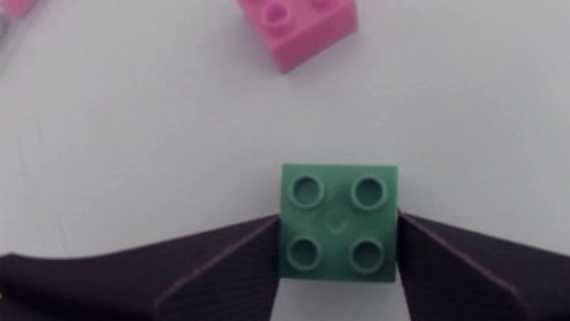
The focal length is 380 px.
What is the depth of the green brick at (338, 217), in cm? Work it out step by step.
True size ≈ 3.0 cm
Opposite edges: (337, 281), (339, 165)
Size in the image = sqrt((339 - 337)^2 + (281 - 165)^2) = 116 px
Distance from the camera = focal length * true size / size in the image = 380 * 3.0 / 116 = 9.8 cm
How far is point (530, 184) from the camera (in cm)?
11.4
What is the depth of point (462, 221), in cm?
11.3
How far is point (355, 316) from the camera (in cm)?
10.9
